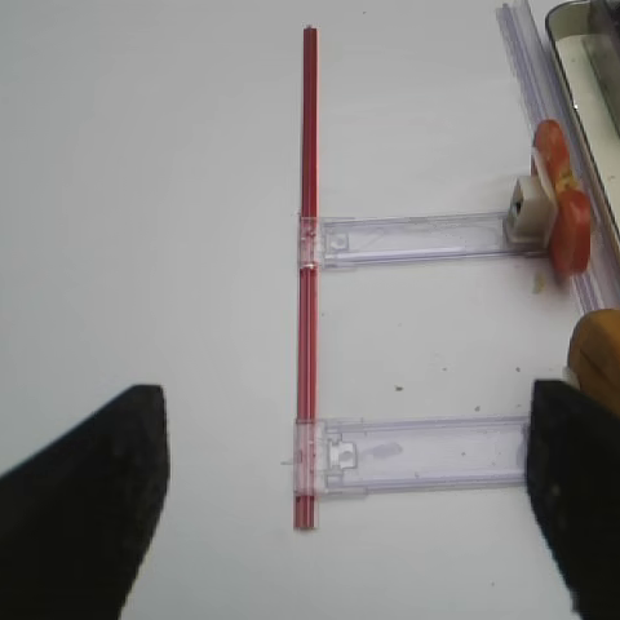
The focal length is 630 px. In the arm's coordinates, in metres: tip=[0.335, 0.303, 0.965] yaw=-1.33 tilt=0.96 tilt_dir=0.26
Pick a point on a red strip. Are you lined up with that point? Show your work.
Red strip: at (306, 390)
Where the gripper would land if it went straight down: (356, 584)
Error right in the picture ~ -0.023 m
Error up in the picture ~ 0.089 m
Picture right, in the arm's axes = (cos(yaw), sin(yaw)) = (cos(-1.33), sin(-1.33)) = (0.238, -0.971)
Picture up, in the arm's axes = (-sin(yaw), cos(yaw)) = (0.971, 0.238)
Move = error right * picture right + error up * picture up = -0.023 * (0.238, -0.971) + 0.089 * (0.971, 0.238) = (0.081, 0.044) m
Target = tip + move = (0.335, 0.303) + (0.081, 0.044) = (0.416, 0.347) m
Distance to move = sqrt(0.081**2 + 0.044**2) = 0.092 m
Lined up (within 0.02 m)? 0.092 >= 0.02, so no
